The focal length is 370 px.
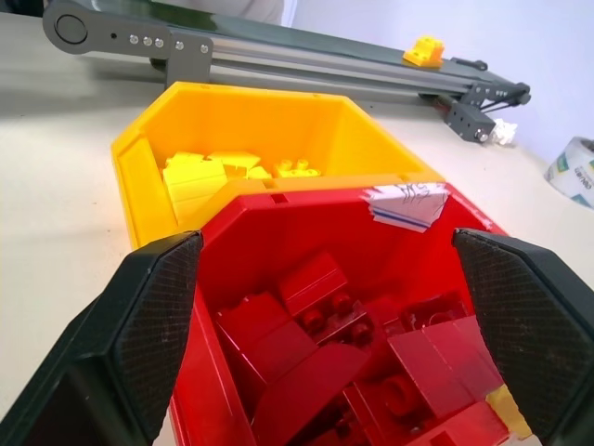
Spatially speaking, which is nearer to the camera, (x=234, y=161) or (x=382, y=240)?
(x=382, y=240)

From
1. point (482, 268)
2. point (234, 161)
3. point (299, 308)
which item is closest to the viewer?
point (482, 268)

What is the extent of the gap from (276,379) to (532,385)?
97 mm

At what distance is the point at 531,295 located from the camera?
2.76 inches

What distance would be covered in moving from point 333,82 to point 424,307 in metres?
0.352

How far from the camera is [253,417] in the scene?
130 mm

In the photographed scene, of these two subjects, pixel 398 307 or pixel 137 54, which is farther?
pixel 137 54

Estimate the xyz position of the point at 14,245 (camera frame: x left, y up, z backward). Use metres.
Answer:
(0.149, -0.012, -0.195)

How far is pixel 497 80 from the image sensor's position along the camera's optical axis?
589 mm

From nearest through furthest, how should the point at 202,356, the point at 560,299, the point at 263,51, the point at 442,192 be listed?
the point at 560,299, the point at 202,356, the point at 442,192, the point at 263,51

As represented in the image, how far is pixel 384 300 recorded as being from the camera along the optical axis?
0.653ft

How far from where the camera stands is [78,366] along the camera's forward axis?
55mm

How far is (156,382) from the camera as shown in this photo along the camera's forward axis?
6.8cm

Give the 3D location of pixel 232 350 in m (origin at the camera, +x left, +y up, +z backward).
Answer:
(0.025, -0.053, -0.152)

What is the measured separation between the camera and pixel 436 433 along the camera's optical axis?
0.104 m

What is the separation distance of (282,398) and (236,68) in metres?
0.346

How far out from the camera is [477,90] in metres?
0.567

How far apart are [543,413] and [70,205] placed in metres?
0.246

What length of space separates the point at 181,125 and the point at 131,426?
202mm

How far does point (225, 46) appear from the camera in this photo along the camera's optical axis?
0.362 meters

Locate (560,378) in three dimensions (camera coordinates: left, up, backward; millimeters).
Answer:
(-46, -27, -63)

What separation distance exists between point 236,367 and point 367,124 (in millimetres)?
192

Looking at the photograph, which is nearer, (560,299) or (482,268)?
(560,299)
